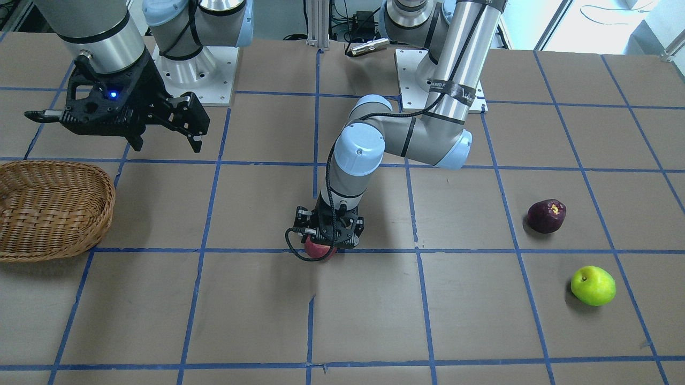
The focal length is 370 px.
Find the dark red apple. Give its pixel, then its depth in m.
(544, 216), 0.850 m
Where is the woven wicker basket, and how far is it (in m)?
(49, 210), 0.854 m
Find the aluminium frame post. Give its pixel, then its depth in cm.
(317, 11), 109.0 cm
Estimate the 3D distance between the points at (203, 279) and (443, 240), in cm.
54.8
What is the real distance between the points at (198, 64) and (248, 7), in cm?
22.8
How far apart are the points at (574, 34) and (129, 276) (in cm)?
300.8
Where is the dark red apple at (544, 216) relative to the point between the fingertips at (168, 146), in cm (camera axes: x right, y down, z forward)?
72.9, 12.4, 27.2
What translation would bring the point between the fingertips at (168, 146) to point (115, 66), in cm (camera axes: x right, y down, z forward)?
2.1, -6.7, -16.9
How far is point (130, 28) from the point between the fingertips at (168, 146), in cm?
20.6
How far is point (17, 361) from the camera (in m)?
0.710
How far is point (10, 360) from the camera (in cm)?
70.8
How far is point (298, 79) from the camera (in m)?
1.114
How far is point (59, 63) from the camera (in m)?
1.106
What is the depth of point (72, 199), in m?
0.870
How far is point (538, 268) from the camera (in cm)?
85.9
